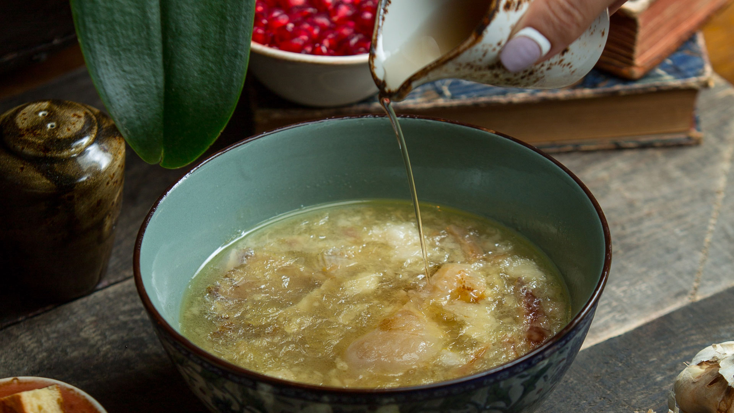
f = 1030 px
- the bowl rim @ (331, 389) actual length: 15.1 cm
- the old book @ (549, 111) measured length: 23.1 cm
- the pouring liquid stream @ (410, 177) distance to camera: 40.8 cm
